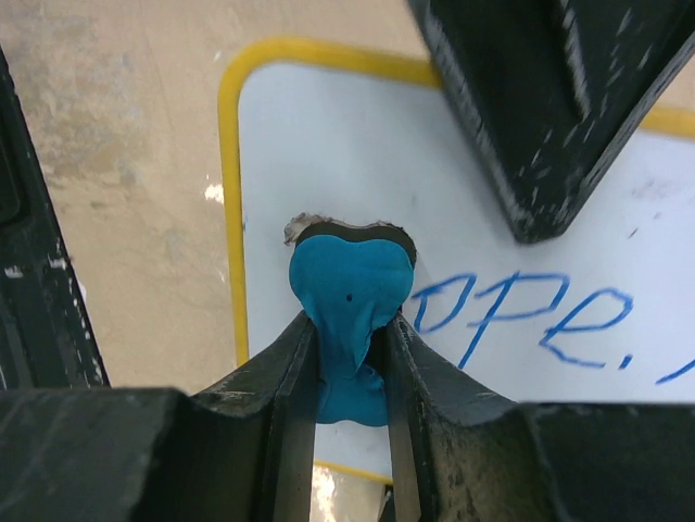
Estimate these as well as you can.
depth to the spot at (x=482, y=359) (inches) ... 6.6
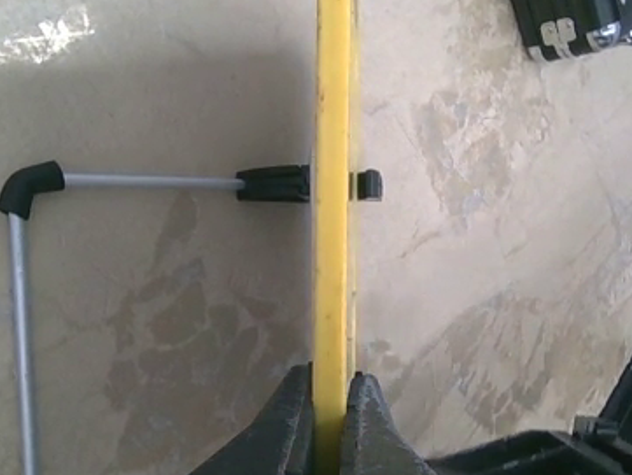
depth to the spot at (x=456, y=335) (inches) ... 16.0
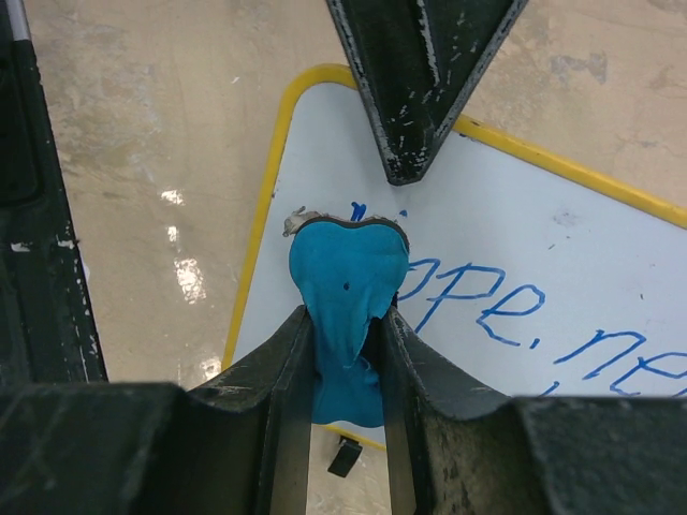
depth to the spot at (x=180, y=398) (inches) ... 1.3
